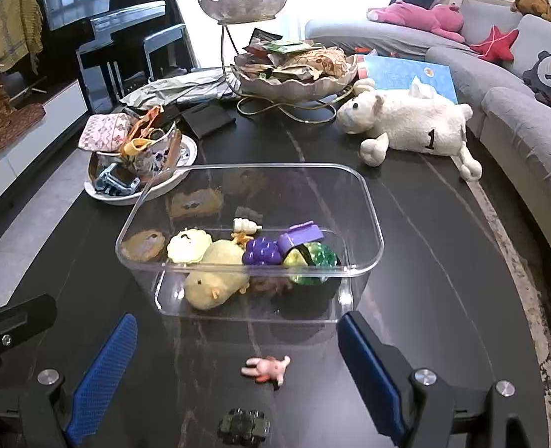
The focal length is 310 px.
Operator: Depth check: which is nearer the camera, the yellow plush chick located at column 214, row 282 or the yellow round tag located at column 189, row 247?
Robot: yellow plush chick
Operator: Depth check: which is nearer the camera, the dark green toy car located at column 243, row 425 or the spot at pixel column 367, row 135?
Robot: dark green toy car located at column 243, row 425
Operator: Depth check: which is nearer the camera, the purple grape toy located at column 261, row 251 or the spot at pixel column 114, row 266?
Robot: purple grape toy located at column 261, row 251
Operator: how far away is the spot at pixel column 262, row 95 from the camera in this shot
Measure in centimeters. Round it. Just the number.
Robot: 60
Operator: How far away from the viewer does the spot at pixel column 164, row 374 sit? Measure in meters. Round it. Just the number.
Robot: 0.26
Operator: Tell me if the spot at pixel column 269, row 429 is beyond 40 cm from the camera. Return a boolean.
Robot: False
